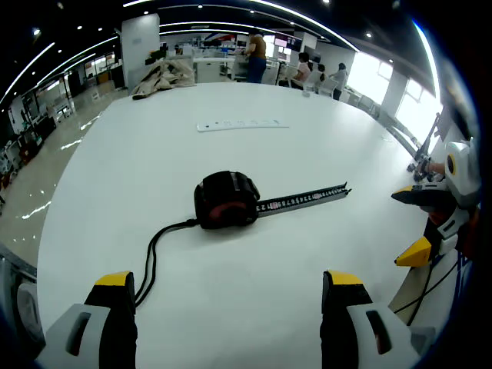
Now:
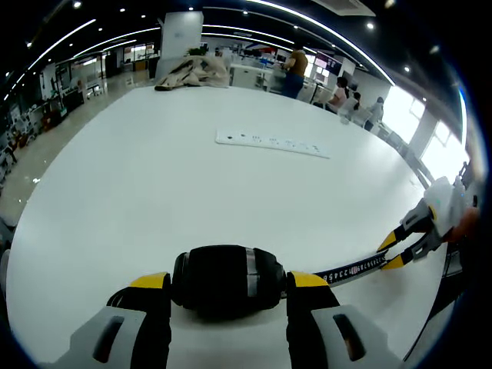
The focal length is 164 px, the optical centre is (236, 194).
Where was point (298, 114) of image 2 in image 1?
[261, 96]
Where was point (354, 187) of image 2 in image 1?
[312, 145]
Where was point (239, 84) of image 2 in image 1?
[205, 79]
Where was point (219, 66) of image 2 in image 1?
[184, 67]
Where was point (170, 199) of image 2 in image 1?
[176, 173]
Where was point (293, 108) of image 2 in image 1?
[256, 92]
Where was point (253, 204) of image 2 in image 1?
[233, 165]
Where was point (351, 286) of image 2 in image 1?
[317, 210]
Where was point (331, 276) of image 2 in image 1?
[297, 199]
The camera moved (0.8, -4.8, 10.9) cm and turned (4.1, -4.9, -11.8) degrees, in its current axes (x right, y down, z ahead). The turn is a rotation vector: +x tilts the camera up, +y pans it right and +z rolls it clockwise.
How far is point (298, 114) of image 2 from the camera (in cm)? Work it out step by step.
In image 1: (261, 96)
Lens distortion: too large to triangulate
Depth ≈ 58.6 cm
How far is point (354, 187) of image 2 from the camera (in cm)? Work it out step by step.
In image 1: (312, 145)
Lens distortion: too large to triangulate
Depth ≈ 31.1 cm
